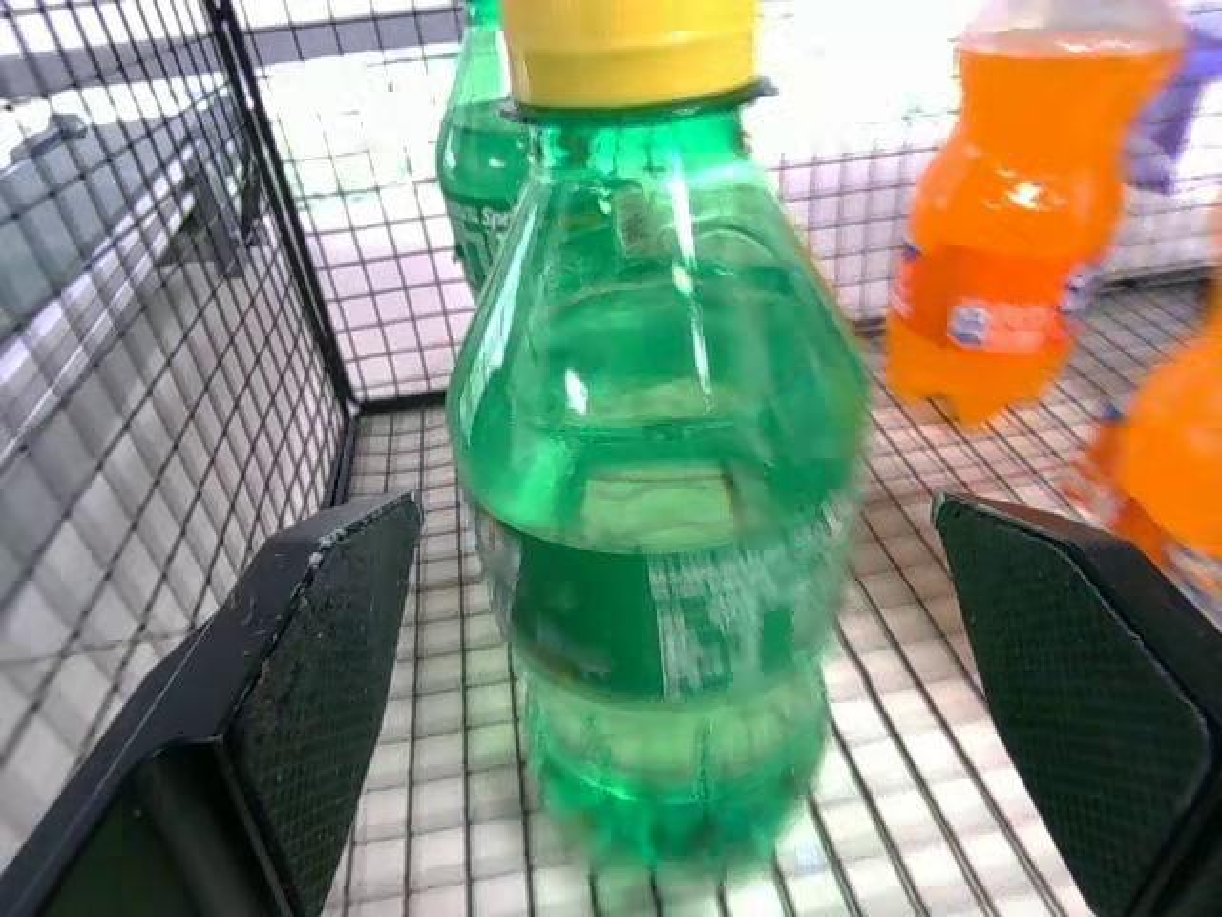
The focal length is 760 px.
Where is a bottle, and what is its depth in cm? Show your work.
Location: (1016, 205)
Endpoints: (933, 162), (1112, 229)
Apparent span = √((1112 - 933)² + (229 - 162)²) = 191 px
Actual span ≈ 6.2 cm
Depth = focal length · actual span / apparent span = 760 · 6.2 / 191 = 24.7 cm
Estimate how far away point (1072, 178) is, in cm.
23.9
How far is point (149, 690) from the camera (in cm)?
6.2
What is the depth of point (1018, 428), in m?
0.310
